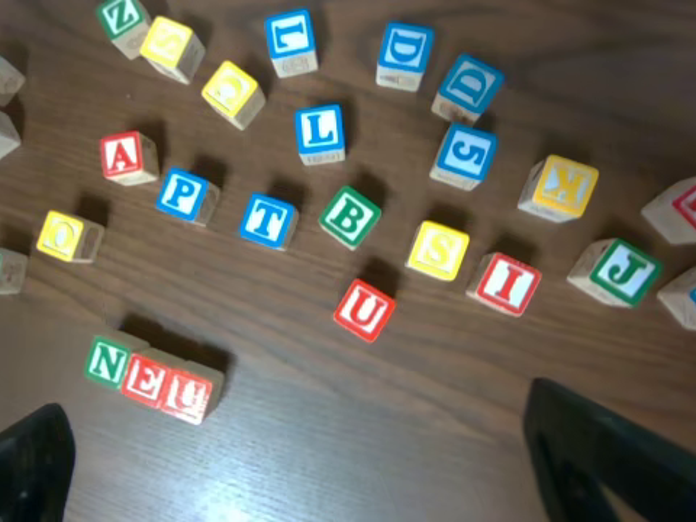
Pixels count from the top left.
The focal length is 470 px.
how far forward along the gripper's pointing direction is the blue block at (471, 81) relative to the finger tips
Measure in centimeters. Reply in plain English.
Measured along the approach axis, the fingertips are short of the blue block at (471, 81) by 24.0 cm.

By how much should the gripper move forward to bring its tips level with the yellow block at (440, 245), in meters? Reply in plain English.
The approach-axis offset between the TCP and the yellow block at (440, 245) is 0.197 m.

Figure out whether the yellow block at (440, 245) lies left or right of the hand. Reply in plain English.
From the hand's current position, the yellow block at (440, 245) is to the right.

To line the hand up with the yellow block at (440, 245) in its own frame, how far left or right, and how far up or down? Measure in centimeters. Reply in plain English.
To center the yellow block at (440, 245) on the tool axis, the gripper moves 9.6 cm right and 4.3 cm down.

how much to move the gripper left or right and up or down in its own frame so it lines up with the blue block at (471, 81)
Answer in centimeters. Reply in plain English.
To center the blue block at (471, 81) on the tool axis, the gripper moves 11.6 cm right and 5.0 cm up.

